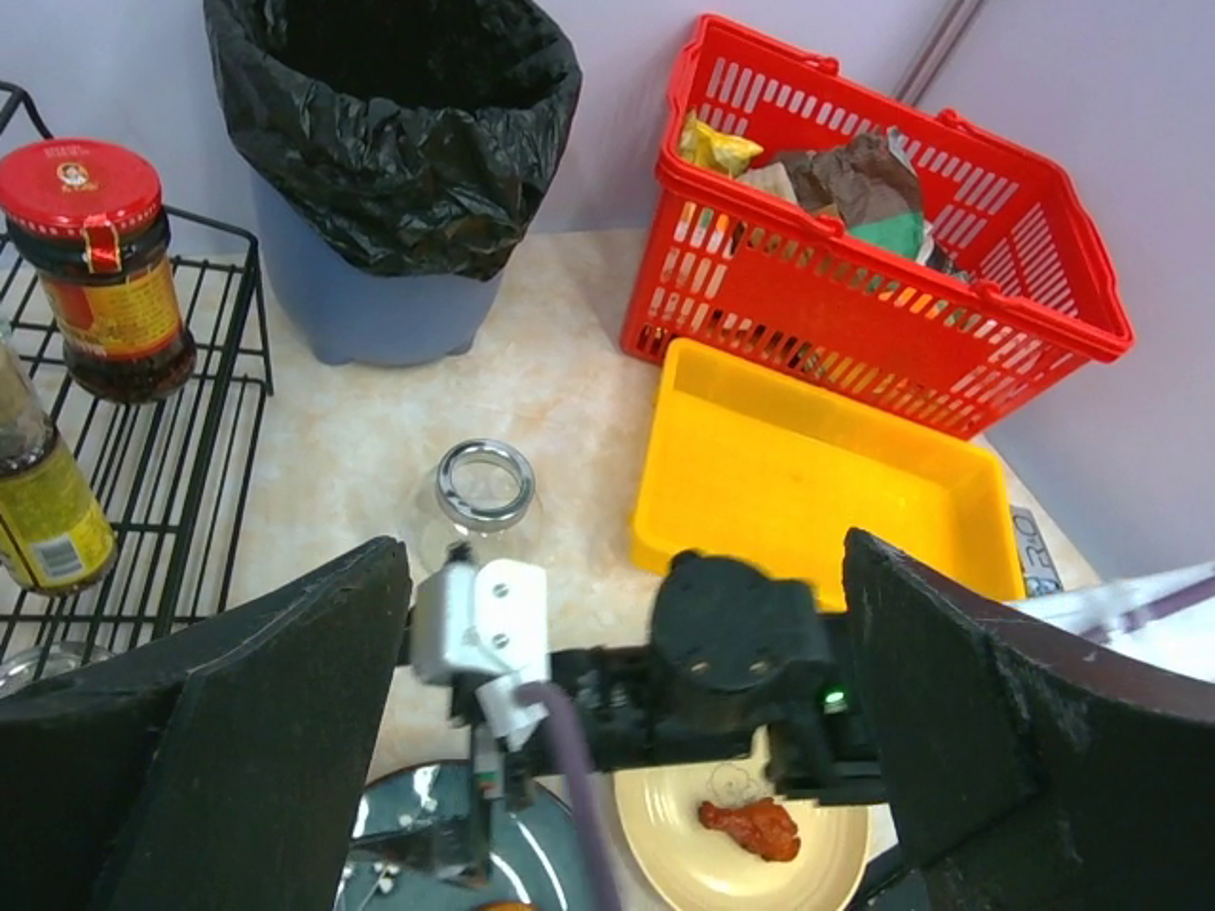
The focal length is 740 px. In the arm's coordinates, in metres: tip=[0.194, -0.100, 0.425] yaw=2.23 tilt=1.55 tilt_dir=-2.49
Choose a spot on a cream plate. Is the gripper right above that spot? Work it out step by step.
Cream plate: pixel (693, 864)
Going straight down, the gripper lands at: (485, 793)
Offset right in the picture ≈ 0.172 m
Offset up in the picture ≈ 0.021 m, ignoring height (the point only appears below the landing spot because of the viewpoint)
Picture right, in the arm's axes = (cos(yaw), sin(yaw)) = (cos(2.23), sin(2.23)) = (-0.612, 0.790)
Picture up, in the arm's axes = (-sin(yaw), cos(yaw)) = (-0.790, -0.612)
Move = offset right × picture right + offset up × picture up = 0.172 × (-0.612, 0.790) + 0.021 × (-0.790, -0.612) = (-0.122, 0.123) m
Goal = tip + move = (0.194, -0.100) + (-0.122, 0.123) = (0.072, 0.023) m
Length of the move = √((-0.122)² + 0.123²) = 0.173 m
Lined up (within 0.02 m)? 0.173 ≥ 0.02, so no
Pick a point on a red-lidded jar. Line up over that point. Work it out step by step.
Red-lidded jar: pixel (86, 219)
Going straight down, the gripper lands at: (485, 793)
Offset right in the picture ≈ -0.215 m
Offset up in the picture ≈ 0.209 m
Picture right, in the arm's axes = (cos(yaw), sin(yaw)) = (cos(2.23), sin(2.23)) = (-0.612, 0.790)
Picture up, in the arm's axes = (-sin(yaw), cos(yaw)) = (-0.790, -0.612)
Move = offset right × picture right + offset up × picture up = -0.215 × (-0.612, 0.790) + 0.209 × (-0.790, -0.612) = (-0.034, -0.298) m
Goal = tip + move = (0.194, -0.100) + (-0.034, -0.298) = (0.160, -0.398) m
Length of the move = √((-0.034)² + (-0.298)²) = 0.300 m
Lined up before moving (within 0.02 m)? 0.300 ≥ 0.02, so no
